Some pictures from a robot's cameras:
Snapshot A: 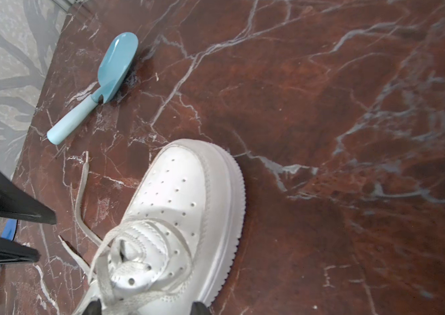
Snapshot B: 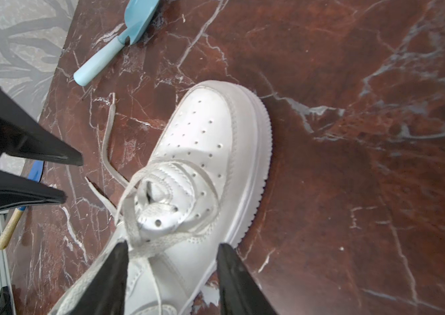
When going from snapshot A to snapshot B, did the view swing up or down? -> down
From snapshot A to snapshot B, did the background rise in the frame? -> yes
